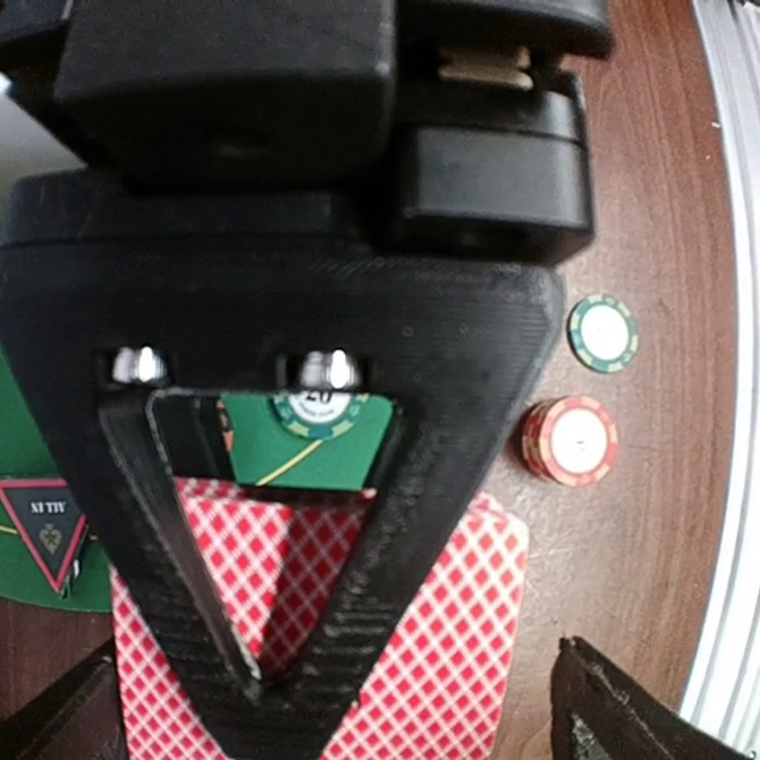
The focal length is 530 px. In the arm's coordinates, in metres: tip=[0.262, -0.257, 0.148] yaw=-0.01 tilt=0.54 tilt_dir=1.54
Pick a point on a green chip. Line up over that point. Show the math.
Green chip: at (602, 323)
Spot straight below the gripper: (348, 672)
Error right in the image ~ 0.128 m
Error up in the image ~ 0.107 m
Image right, in the arm's axes = (cos(yaw), sin(yaw)) = (cos(-0.01), sin(-0.01)) = (1.000, -0.010)
Image up, in the arm's axes = (-sin(yaw), cos(yaw)) = (0.010, 1.000)
Move = error right * image right + error up * image up = 0.128 * (1.000, -0.010) + 0.107 * (0.010, 1.000) = (0.129, 0.106) m
Target = tip + move = (0.262, -0.257) + (0.129, 0.106) = (0.391, -0.151) m
Distance to move = sqrt(0.129**2 + 0.106**2) = 0.167 m
Lined up already (within 0.02 m)? 0.167 >= 0.02, so no
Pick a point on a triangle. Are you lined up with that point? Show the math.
Triangle: at (46, 515)
Spot straight below the gripper: (348, 672)
Error right in the image ~ -0.137 m
Error up in the image ~ 0.012 m
Image right, in the arm's axes = (cos(yaw), sin(yaw)) = (cos(-0.01), sin(-0.01)) = (1.000, -0.010)
Image up, in the arm's axes = (-sin(yaw), cos(yaw)) = (0.010, 1.000)
Move = error right * image right + error up * image up = -0.137 * (1.000, -0.010) + 0.012 * (0.010, 1.000) = (-0.137, 0.013) m
Target = tip + move = (0.262, -0.257) + (-0.137, 0.013) = (0.125, -0.244) m
Distance to move = sqrt((-0.137)**2 + 0.013**2) = 0.138 m
Lined up (within 0.02 m)? 0.138 >= 0.02, so no
